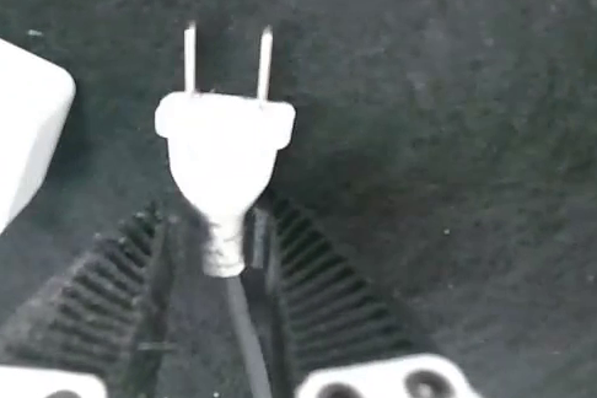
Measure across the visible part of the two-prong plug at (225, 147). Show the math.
Real span ≈ 2.3 cm
Edge pixels: (155, 122), (274, 165)
Span in the image = sqrt((274 - 155)^2 + (165 - 122)^2) = 127 px
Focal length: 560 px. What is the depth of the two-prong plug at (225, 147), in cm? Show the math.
Distance = focal length * real span / span in the image = 560 * 2.3 / 127 = 10.1 cm
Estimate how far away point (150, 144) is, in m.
0.109
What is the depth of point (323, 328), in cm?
8.6
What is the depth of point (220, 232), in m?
0.111
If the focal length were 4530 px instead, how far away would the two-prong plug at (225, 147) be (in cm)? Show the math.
Distance = focal length * real span / span in the image = 4530 * 2.3 / 127 = 82.0 cm
